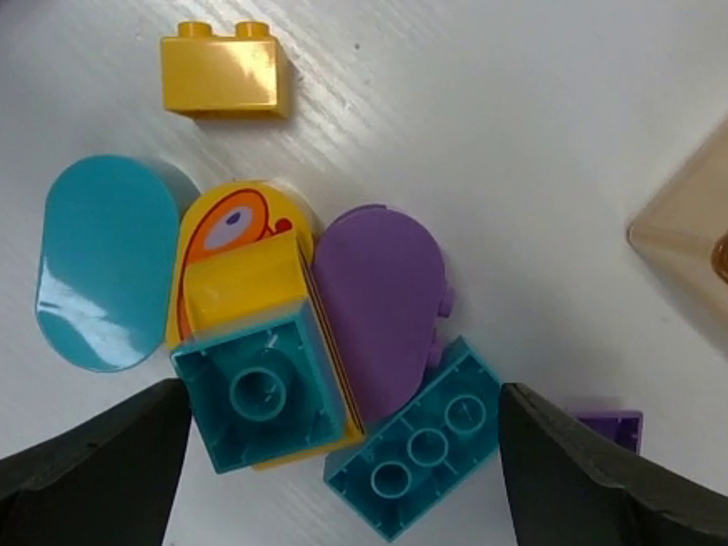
distance from camera to pixel 387,511? Roughly is fine.

0.21 meters

Along the viewing direction, how far away is pixel 147,215? Roughly is fine.

0.18 meters

camera to pixel 289,45 distance pls
Roughly is fine.

0.21 meters

Between pixel 508,173 and pixel 377,55, how far is it? Roughly is fine.

0.06 meters

Tell me the depth offset from pixel 205,205 to pixel 508,173. Roughly is fine.

0.03 meters

Depth estimate for pixel 377,55, please. Roughly is fine.

0.21 meters

For this image, determine the depth of pixel 445,308. Roughly is fine.

0.19 meters

